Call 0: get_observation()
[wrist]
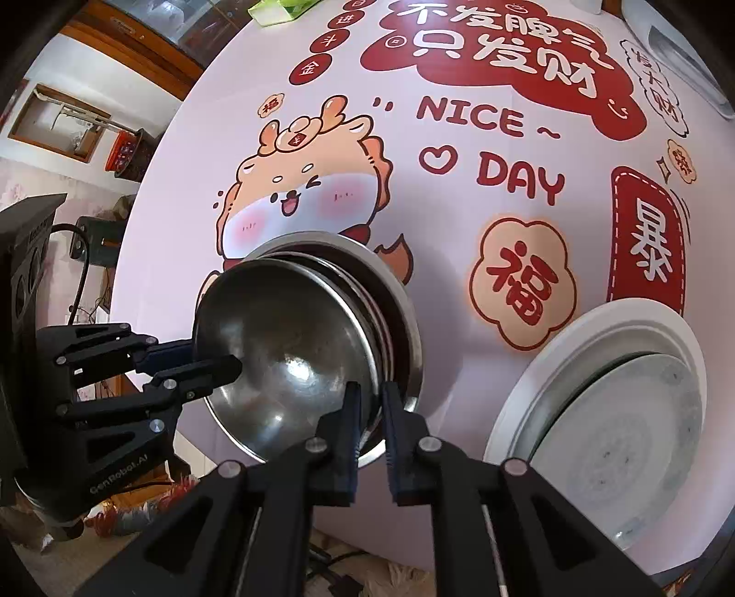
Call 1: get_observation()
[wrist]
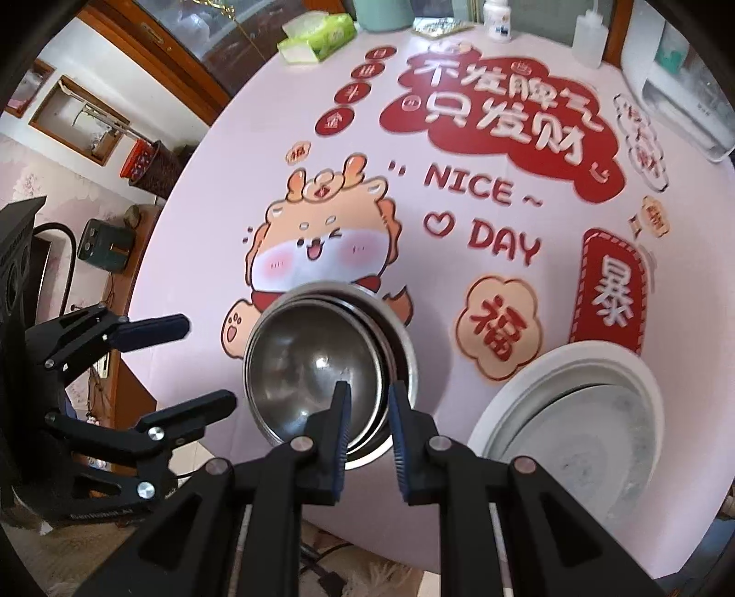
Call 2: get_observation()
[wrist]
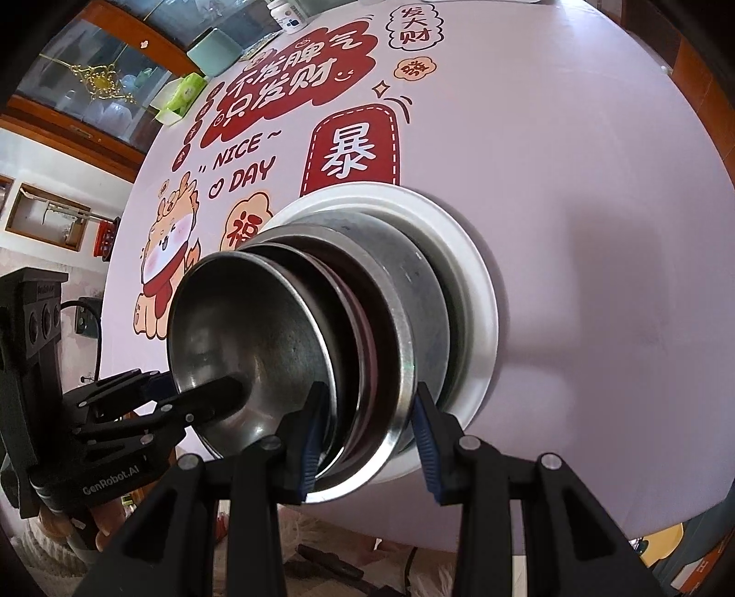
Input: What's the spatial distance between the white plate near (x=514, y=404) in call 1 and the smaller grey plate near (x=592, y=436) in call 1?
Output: ~9 cm
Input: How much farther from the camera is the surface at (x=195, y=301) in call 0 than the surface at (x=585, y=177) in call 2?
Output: 11 cm
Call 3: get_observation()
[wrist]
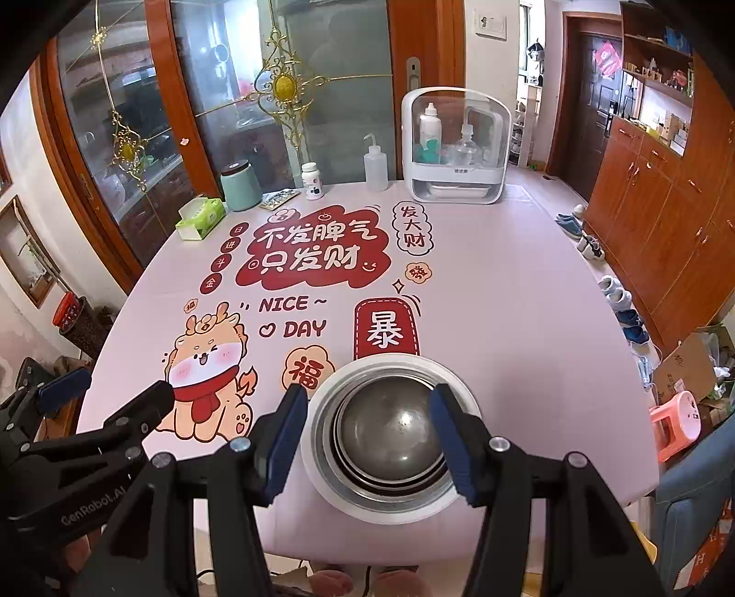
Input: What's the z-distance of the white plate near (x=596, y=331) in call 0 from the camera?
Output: ~14 cm
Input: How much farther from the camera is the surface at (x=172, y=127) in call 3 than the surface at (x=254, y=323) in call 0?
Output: 42 cm
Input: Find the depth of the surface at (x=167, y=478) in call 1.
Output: ~8 cm
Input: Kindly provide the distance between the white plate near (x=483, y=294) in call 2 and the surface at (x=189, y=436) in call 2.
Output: ~35 cm
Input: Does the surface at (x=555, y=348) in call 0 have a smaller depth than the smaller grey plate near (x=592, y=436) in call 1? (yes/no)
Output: yes
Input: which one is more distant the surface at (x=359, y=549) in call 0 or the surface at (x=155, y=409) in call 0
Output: the surface at (x=359, y=549) in call 0
